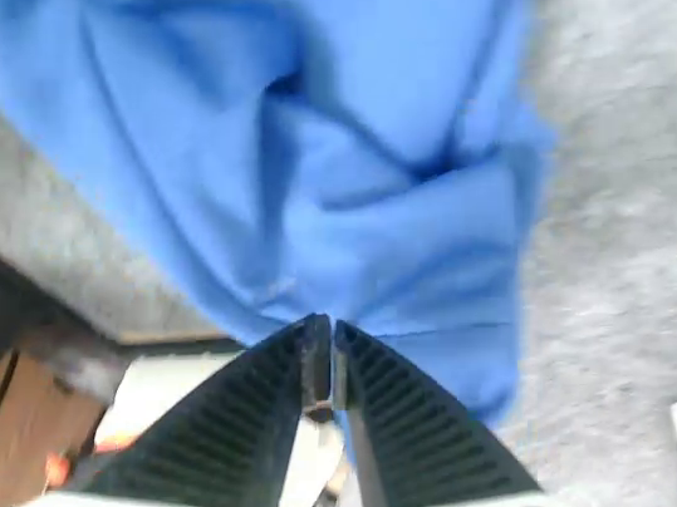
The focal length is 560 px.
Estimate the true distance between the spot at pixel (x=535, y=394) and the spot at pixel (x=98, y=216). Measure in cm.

I get 18.5 cm.

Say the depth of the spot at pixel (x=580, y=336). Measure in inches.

Approximately 8.3 in.

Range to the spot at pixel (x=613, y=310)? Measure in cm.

Close to 20.1 cm.

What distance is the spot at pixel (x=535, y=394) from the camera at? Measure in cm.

23.4 cm from the camera.

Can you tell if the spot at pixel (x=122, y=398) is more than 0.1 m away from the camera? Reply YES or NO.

YES.

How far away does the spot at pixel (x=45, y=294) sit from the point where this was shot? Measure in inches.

9.4 in.

